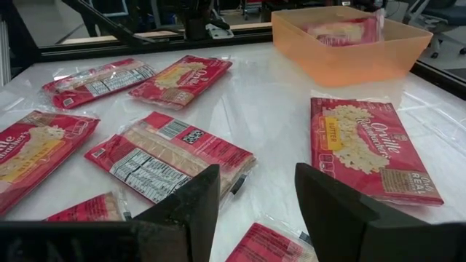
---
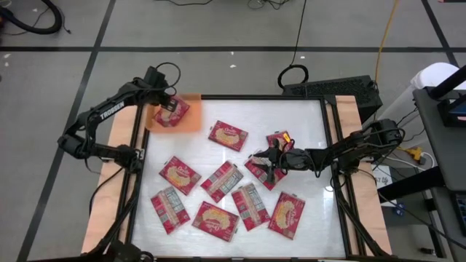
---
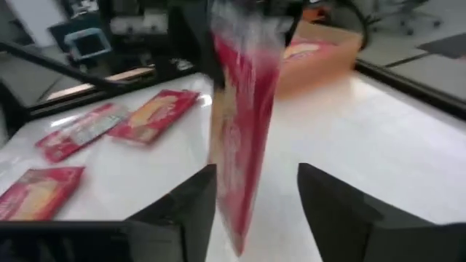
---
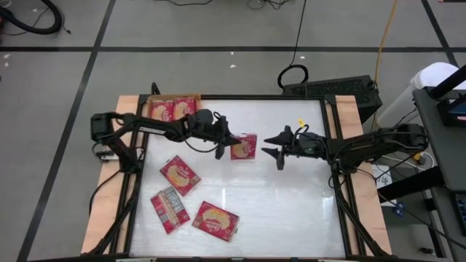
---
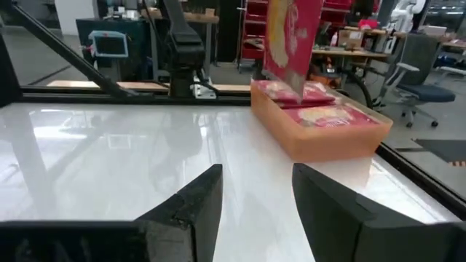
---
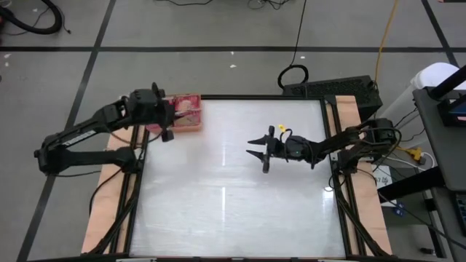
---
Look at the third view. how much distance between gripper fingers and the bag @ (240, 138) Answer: 48mm
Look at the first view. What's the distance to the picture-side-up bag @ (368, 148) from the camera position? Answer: 241mm
